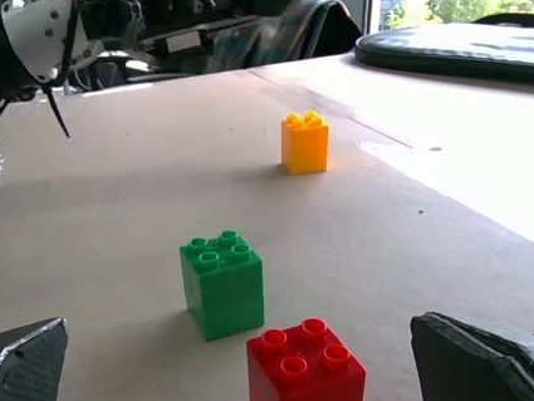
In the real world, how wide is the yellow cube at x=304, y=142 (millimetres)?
35
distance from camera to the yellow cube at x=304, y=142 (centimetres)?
37.8
